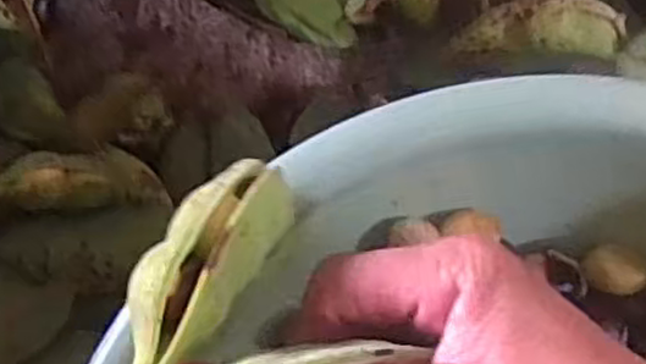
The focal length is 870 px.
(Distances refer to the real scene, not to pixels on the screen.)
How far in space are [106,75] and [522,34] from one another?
0.230m

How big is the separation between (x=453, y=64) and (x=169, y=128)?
0.159 meters

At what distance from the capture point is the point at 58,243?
431mm

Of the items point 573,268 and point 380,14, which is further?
point 380,14

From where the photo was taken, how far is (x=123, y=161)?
45.8 cm

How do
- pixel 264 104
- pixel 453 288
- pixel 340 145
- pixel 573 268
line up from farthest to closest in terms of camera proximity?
pixel 264 104 → pixel 573 268 → pixel 340 145 → pixel 453 288

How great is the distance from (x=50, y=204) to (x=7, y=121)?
0.063 metres

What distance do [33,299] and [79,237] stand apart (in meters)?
0.038

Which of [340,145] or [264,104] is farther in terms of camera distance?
[264,104]

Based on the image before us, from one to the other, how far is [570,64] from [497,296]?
0.239 meters

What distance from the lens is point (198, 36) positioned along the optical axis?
502 millimetres

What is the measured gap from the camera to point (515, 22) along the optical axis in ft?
1.459

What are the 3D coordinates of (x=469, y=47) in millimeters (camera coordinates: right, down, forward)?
(76, -70, 454)

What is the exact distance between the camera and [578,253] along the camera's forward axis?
402 mm

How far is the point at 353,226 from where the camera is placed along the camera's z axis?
0.363 metres

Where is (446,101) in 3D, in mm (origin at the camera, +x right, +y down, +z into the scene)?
(46, -30, 324)

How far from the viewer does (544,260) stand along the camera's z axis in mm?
401

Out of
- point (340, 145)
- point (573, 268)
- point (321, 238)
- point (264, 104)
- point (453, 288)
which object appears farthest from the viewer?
point (264, 104)

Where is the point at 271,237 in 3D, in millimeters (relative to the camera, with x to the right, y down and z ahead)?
(-16, 17, 265)

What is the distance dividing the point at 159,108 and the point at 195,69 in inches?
1.40

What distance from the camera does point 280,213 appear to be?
26.9cm

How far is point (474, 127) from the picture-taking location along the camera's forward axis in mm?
329

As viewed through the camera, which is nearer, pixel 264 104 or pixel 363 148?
pixel 363 148
